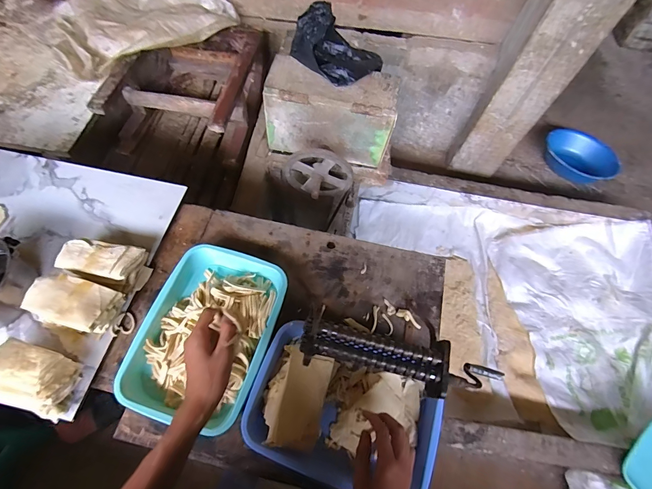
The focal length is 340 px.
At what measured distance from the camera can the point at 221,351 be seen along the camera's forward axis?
442 millimetres

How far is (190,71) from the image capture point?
1.467 meters

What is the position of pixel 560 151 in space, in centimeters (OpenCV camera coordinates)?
(137.7, -54.6, 201.4)

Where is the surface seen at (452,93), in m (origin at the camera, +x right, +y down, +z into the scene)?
(0.607, -0.725, 1.638)

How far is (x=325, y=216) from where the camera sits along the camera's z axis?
1.240 meters

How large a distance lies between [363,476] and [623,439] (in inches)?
59.48

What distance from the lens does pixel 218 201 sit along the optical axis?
1.240 meters

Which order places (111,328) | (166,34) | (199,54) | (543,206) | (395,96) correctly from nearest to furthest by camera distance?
(111,328) → (395,96) → (166,34) → (199,54) → (543,206)

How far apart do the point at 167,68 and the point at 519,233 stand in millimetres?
1806

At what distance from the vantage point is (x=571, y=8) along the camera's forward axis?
1.131 m

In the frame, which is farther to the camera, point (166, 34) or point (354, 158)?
point (166, 34)

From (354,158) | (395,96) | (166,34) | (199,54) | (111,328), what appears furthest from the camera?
(199,54)

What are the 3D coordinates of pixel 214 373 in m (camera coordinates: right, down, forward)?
(-0.141, 0.163, 0.431)

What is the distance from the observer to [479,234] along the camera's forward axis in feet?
5.695

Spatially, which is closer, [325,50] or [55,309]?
[55,309]

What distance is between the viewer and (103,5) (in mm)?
1334

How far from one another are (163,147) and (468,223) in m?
1.437

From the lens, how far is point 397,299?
70.2 centimetres

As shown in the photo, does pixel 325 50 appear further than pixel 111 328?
Yes

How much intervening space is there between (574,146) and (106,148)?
2390 millimetres

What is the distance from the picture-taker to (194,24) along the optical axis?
1.256m

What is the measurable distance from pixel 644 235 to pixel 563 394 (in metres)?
0.842

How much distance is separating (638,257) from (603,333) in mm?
391
